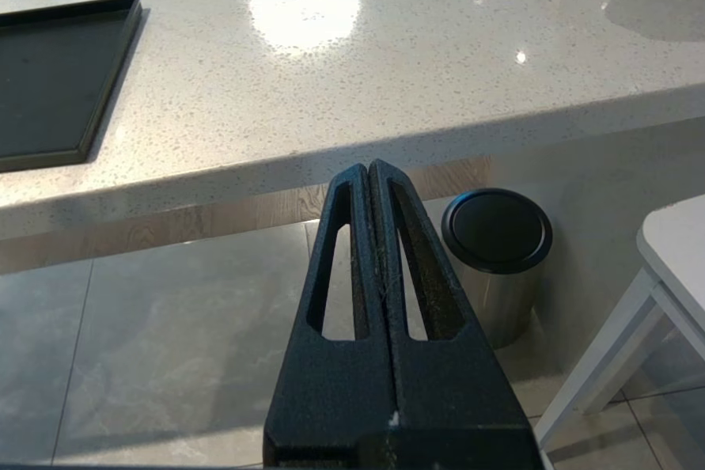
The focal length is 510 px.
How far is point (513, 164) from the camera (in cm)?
114.1
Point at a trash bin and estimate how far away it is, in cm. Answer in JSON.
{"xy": [496, 226], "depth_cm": 96.7}
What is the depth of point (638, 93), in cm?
39.2
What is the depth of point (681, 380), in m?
1.04
